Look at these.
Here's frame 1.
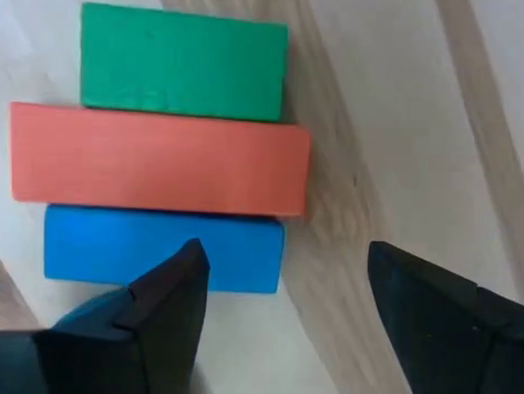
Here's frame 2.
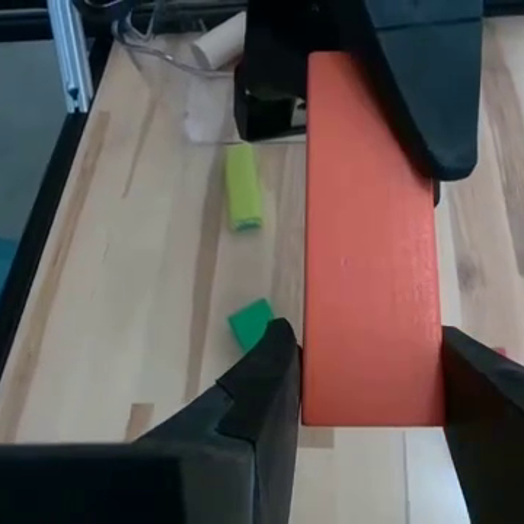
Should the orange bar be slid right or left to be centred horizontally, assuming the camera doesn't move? Left
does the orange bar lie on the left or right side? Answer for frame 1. Left
